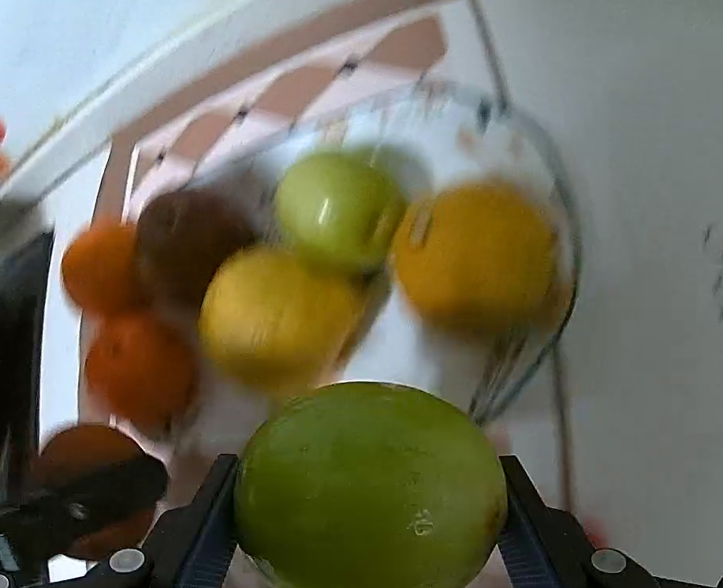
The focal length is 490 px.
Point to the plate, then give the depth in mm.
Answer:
(559, 214), 173 mm

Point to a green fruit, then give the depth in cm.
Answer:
(370,498), 8.1 cm

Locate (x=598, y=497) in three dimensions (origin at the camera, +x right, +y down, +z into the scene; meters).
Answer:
(0.094, 0.078, 0.163)

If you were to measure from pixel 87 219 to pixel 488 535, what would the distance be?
42.5 cm

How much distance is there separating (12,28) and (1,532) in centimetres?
35.7

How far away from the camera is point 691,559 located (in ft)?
0.449

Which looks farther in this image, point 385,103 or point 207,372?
point 207,372

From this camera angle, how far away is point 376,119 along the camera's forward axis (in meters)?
0.228

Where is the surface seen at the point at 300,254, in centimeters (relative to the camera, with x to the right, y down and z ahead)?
(-2.5, -1.6, 19.8)

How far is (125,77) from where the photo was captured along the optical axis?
339 mm

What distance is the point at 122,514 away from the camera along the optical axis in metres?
0.144

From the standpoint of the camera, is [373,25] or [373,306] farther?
[373,25]

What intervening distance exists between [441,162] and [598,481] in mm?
155

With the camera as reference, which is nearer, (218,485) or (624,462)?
(218,485)

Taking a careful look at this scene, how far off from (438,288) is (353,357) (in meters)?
0.077

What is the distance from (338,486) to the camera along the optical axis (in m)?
0.082

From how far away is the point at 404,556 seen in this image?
0.080 m

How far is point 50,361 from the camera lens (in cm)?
37.1

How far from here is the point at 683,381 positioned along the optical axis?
15.9 cm
